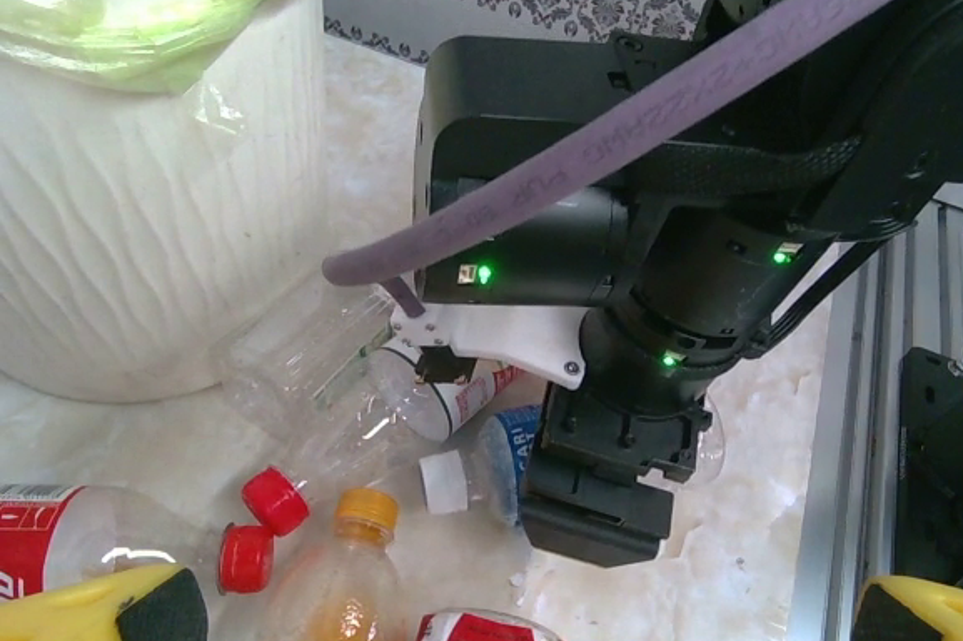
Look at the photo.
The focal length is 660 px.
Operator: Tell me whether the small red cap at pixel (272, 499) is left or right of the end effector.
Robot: Left
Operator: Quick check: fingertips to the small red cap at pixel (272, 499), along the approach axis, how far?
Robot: 17.9 cm
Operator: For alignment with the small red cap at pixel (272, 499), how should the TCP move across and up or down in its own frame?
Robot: 12.0 cm left / 12.0 cm down
